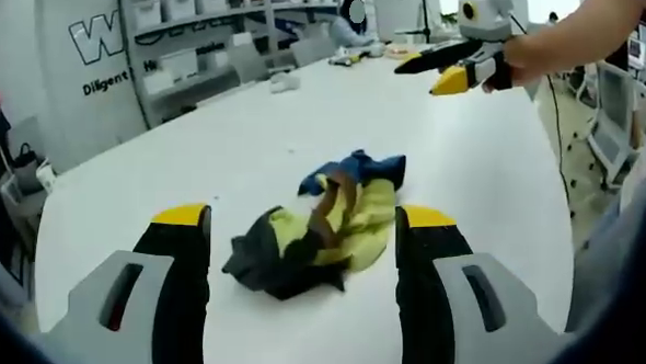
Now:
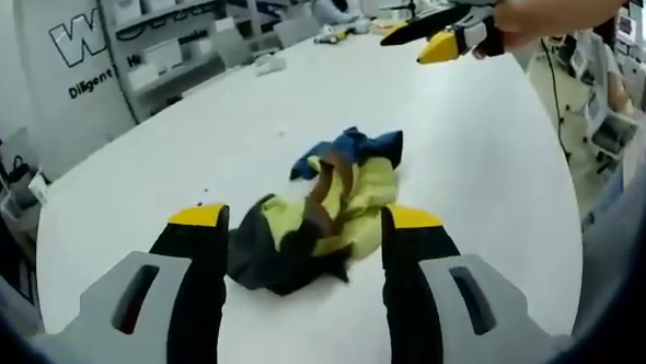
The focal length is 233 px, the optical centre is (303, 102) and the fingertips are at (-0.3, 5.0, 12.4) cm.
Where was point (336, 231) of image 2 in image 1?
[337, 244]
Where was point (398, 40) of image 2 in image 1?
[411, 69]
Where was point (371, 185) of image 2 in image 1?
[373, 205]
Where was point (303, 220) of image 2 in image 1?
[308, 231]
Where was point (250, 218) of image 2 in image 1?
[257, 227]
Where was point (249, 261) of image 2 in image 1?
[253, 265]
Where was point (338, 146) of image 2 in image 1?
[345, 166]
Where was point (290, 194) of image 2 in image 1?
[297, 208]
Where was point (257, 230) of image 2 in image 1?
[264, 238]
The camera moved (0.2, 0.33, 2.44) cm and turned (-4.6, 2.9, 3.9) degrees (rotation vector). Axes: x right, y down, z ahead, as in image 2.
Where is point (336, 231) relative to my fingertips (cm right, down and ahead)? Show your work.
In image 1: (337, 244)
Lens distortion: too large to triangulate
Depth ≈ 21.8 cm
Right of the camera ≈ 3.6 cm
Down from the camera ≈ 13.7 cm
Offset = (right, down, depth) - fingertips = (3.6, 13.7, 21.8) - (-0.3, 5.0, 12.4) = (3.9, 8.7, 9.4) cm
Between the fingers? no
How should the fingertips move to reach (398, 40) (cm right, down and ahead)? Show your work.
In image 1: (411, 69)
Lens distortion: small
With the camera's turn undone = (411, 69) rotated by (4.6, -2.9, -3.9) degrees = (395, 44)
Shift in y = 44 - 40 = 4 px, too small to triangulate
Depth ≈ 27.3 cm
Right of the camera ≈ 12.2 cm
Down from the camera ≈ -8.0 cm
Offset = (right, down, depth) - fingertips = (12.2, -8.0, 27.3) - (-0.3, 5.0, 12.4) = (12.5, -13.0, 14.9) cm
Between the fingers? no
